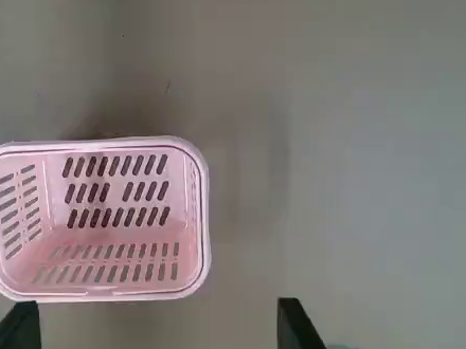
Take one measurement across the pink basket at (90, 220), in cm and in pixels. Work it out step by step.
Real size ≈ 19.1 cm
Edge pixels: (90, 142), (96, 300)
Apparent size = √((96 − 90)² + (300 − 142)²) = 158 px
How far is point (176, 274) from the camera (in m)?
0.528
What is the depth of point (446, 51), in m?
0.580
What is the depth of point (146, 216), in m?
0.639
